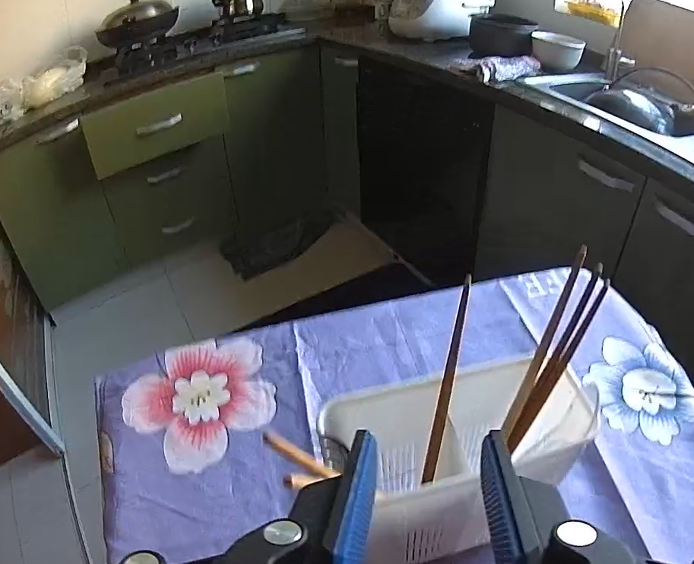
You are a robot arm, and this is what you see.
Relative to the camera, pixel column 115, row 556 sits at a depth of 0.318 m.
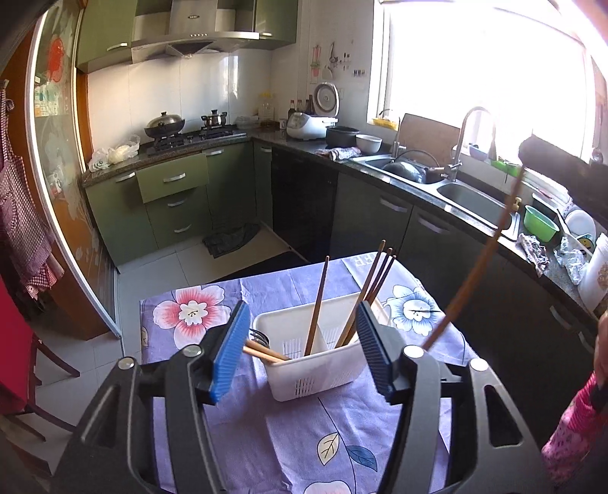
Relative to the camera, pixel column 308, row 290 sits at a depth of 0.487 m.
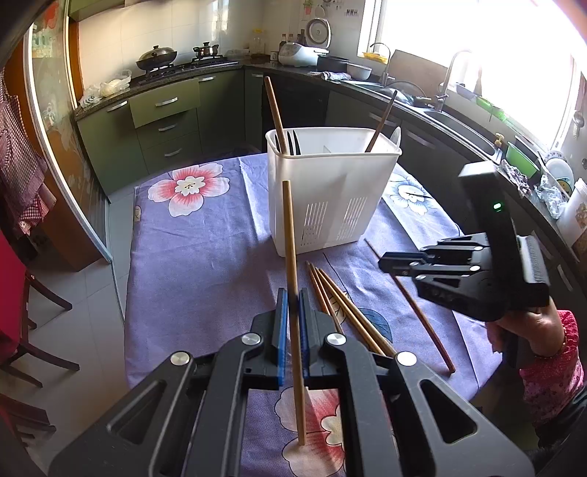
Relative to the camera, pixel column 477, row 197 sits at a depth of 0.110 m.
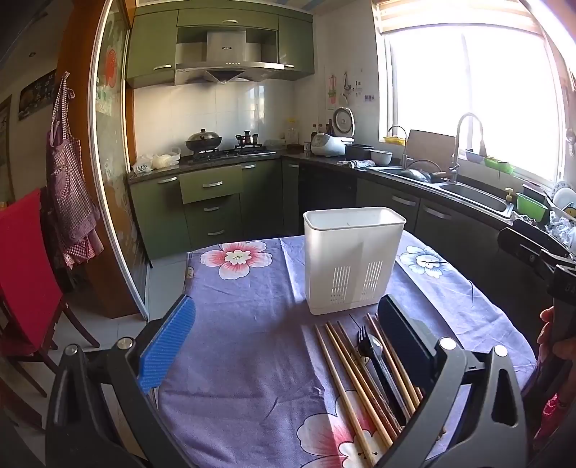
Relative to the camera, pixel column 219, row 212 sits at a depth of 1.766 m.
